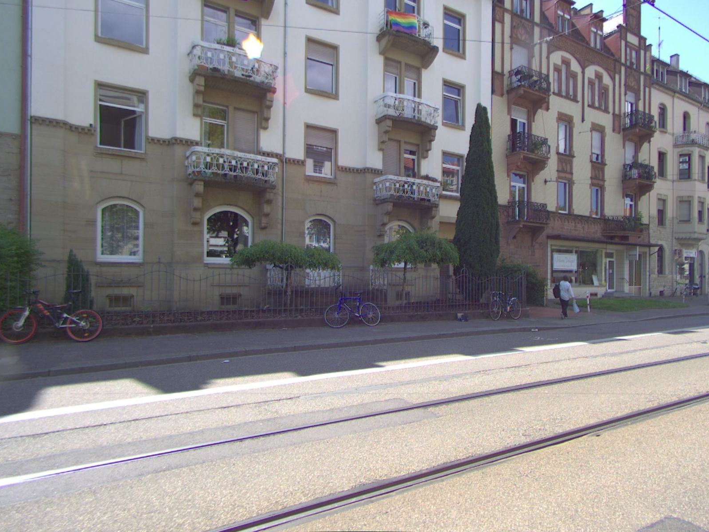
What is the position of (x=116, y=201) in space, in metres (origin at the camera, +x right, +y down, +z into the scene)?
(-8.23, -2.16, 15.27)

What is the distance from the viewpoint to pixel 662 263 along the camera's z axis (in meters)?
32.9

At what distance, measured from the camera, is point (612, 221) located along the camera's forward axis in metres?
29.4

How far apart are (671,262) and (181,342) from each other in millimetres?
37442

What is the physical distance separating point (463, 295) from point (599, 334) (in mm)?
5475

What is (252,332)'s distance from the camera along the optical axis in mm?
9810

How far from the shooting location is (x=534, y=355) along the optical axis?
26.5 ft

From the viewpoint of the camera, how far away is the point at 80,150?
14.2 m

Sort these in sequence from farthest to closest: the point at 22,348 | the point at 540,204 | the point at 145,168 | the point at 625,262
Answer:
the point at 625,262 → the point at 540,204 → the point at 145,168 → the point at 22,348

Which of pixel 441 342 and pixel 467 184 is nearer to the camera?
pixel 441 342

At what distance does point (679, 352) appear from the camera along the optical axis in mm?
8387

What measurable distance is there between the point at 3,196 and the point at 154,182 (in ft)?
13.6

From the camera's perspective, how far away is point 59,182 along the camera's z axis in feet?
44.8

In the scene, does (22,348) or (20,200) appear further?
(20,200)

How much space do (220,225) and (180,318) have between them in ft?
37.8

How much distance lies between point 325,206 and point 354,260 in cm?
262

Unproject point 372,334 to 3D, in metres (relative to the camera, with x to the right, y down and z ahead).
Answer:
(0.42, 1.50, 9.91)

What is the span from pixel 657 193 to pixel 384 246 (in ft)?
93.5

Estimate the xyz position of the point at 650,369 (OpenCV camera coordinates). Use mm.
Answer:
(4734, 1587, 6888)

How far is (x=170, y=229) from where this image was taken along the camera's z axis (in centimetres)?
1515

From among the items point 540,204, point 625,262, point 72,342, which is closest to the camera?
point 72,342

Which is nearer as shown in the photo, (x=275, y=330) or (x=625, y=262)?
(x=275, y=330)

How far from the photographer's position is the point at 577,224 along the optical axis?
27472mm
